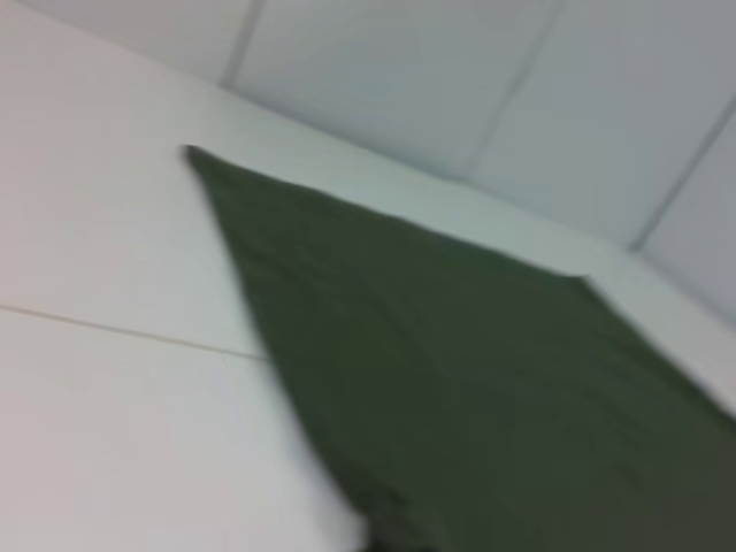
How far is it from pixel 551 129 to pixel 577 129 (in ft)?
0.151

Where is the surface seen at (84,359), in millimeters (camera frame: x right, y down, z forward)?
(-124, 36, 318)

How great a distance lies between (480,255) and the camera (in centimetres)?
73.6

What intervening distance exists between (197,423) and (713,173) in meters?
1.068

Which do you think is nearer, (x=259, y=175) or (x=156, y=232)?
(x=156, y=232)

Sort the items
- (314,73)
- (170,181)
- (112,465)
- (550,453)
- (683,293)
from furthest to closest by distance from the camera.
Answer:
(683,293) > (314,73) > (170,181) > (550,453) > (112,465)

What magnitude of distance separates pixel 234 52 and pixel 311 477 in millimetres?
657

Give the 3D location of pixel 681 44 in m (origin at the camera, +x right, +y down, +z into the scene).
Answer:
(0.473, -0.349, 1.042)

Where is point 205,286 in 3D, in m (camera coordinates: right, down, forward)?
(-0.093, 0.004, 0.424)

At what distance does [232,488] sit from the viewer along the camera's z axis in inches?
11.49

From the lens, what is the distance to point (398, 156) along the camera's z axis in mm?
994

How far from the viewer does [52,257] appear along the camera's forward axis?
1.233 ft

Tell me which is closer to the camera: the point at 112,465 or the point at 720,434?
the point at 112,465

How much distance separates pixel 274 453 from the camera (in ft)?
1.057

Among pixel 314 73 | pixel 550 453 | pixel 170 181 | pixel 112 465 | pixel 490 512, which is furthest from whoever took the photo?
pixel 314 73

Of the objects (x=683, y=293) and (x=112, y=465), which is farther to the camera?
(x=683, y=293)

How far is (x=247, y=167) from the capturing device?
650 millimetres

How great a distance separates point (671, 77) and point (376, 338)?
834 mm

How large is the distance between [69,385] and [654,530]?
1.093 feet

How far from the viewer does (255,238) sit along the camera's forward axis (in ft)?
1.680

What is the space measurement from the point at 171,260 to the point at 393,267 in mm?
213

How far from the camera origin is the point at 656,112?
3.583 ft

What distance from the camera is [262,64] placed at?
0.868m
